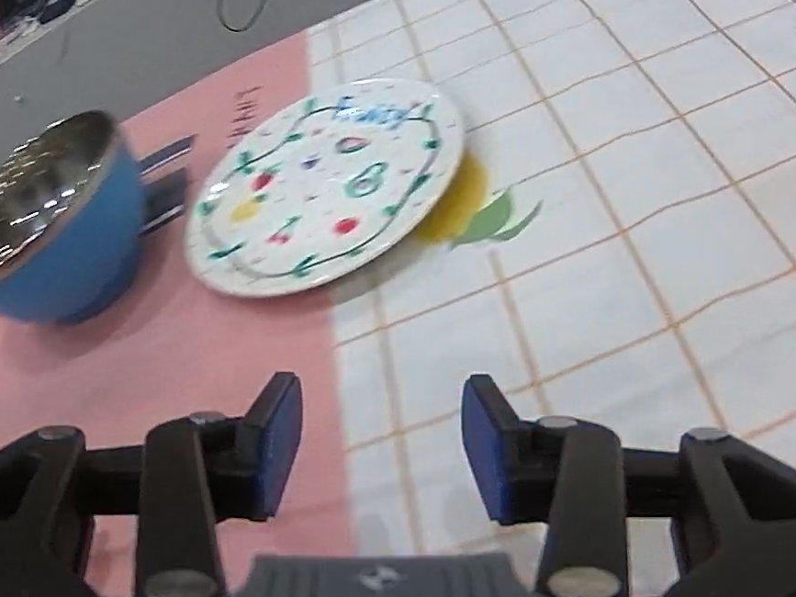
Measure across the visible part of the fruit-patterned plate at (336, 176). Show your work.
Actual size ≈ 16.1 cm
Edges: (193, 270), (454, 104)
Size in the image = √((454 − 193)² + (270 − 104)²) = 309 px
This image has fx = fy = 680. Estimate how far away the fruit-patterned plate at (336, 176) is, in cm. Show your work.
Depth = focal length × actual size ÷ size in the image = 680 × 16.1 ÷ 309 = 35.4 cm
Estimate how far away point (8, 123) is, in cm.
143.4
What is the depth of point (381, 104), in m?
0.384
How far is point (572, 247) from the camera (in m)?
0.278
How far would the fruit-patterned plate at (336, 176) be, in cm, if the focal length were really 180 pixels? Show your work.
Depth = focal length × actual size ÷ size in the image = 180 × 16.1 ÷ 309 = 9.4 cm
